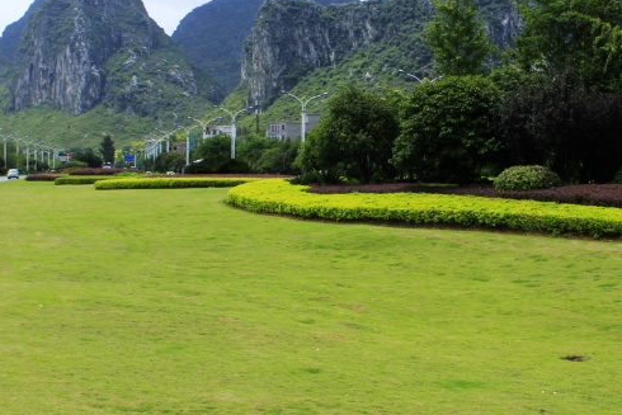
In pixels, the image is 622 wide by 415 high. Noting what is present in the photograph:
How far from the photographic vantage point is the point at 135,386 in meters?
6.71

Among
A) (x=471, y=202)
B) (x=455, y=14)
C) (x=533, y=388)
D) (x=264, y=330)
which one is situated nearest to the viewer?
(x=533, y=388)

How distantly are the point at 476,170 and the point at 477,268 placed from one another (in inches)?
518

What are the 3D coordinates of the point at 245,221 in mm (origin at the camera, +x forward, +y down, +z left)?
(20834, 361, 1750)

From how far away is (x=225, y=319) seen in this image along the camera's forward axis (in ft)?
31.5

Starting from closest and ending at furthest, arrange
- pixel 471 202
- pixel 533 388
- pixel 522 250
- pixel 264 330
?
pixel 533 388, pixel 264 330, pixel 522 250, pixel 471 202

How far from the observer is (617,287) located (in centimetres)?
1118

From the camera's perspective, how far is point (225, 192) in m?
36.9

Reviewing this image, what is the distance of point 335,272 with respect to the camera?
44.8 ft

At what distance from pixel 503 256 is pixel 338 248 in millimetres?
3647

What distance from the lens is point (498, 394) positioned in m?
6.81

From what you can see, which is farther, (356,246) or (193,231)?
(193,231)

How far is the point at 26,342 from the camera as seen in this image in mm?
8152

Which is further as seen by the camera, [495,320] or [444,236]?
[444,236]

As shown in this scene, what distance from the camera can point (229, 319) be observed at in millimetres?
9614

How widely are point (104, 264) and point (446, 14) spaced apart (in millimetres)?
23568

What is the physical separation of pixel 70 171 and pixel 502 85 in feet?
166

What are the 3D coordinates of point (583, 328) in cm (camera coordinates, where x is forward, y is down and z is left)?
(950, 152, -346)

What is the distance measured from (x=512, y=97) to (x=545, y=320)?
1459 cm

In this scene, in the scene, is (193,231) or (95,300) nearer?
(95,300)

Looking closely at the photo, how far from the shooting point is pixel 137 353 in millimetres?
7855

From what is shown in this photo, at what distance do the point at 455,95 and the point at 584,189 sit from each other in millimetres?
7771

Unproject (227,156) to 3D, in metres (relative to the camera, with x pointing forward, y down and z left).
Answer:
(68.03, -4.58, 7.32)
